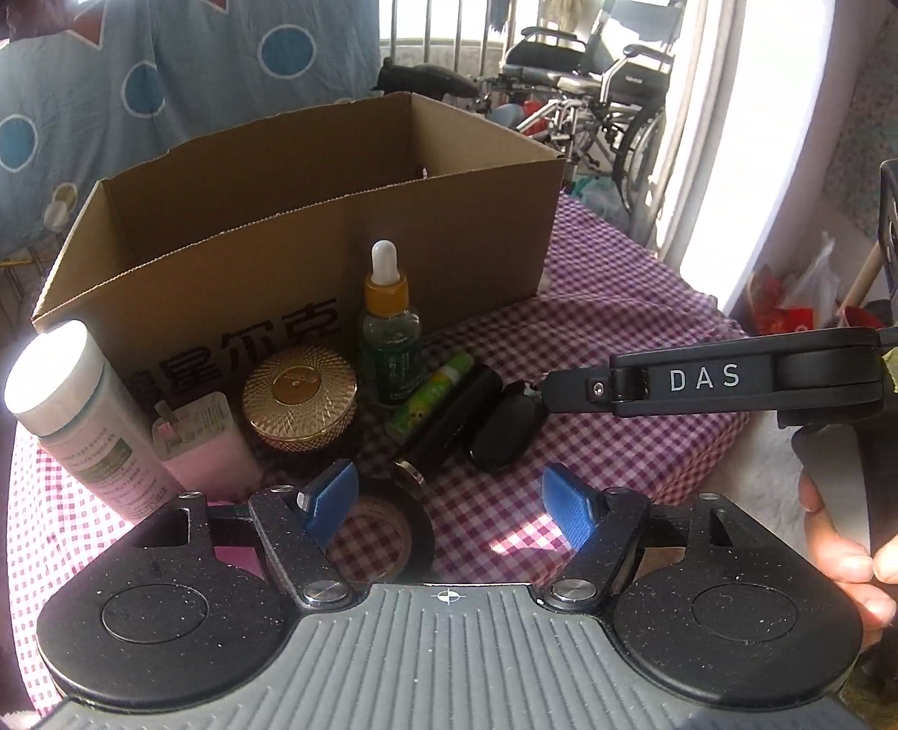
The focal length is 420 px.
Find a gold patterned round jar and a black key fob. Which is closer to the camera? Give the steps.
Gold patterned round jar: at (299, 396), depth ~ 17.8 cm
Black key fob: at (508, 426), depth ~ 20.8 cm
Depths: 17.8 < 20.8
Closer to the camera: gold patterned round jar
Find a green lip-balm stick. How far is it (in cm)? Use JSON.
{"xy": [432, 396], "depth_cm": 21.6}
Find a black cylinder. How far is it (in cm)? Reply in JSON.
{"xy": [454, 421], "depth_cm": 20.3}
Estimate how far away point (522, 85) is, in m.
1.176
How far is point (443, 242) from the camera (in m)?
0.218
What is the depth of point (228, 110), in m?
1.073
